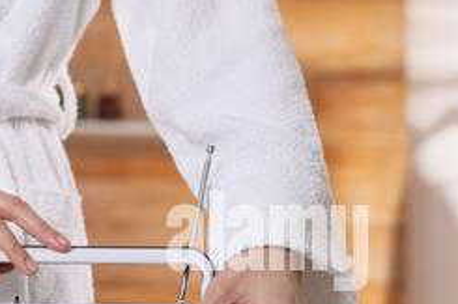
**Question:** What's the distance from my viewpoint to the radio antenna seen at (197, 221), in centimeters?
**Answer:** Estimated at 183.6 cm.

